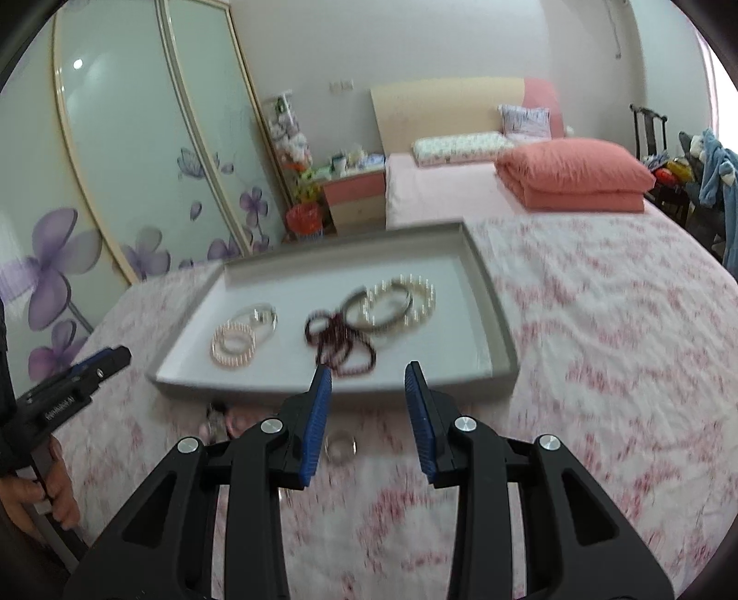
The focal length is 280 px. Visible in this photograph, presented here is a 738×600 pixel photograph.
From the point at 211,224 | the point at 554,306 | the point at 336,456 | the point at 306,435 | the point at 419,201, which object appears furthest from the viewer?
the point at 211,224

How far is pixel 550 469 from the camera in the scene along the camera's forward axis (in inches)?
2.11

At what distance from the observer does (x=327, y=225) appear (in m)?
2.158

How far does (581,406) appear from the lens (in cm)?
14.2

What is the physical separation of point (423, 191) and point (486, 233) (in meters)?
1.073

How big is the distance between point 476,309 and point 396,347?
0.078m

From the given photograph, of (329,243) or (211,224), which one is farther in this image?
(211,224)

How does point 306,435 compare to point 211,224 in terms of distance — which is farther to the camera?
point 211,224

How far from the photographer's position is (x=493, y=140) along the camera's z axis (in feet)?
5.044

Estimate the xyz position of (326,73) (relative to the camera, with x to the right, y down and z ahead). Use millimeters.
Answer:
(-308, -1670, 1601)

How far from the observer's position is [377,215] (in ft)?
6.463

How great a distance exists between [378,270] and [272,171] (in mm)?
2119

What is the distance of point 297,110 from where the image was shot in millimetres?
1794

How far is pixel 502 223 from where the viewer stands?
1.126ft

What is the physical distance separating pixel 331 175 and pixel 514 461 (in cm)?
204.6

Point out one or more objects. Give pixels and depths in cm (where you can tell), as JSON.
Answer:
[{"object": "silver ring", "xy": [340, 447]}, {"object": "tray", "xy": [285, 286], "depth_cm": 33.2}]

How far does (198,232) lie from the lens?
49.29 inches

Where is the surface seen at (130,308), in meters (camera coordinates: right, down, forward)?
(-0.485, 0.018, 0.430)
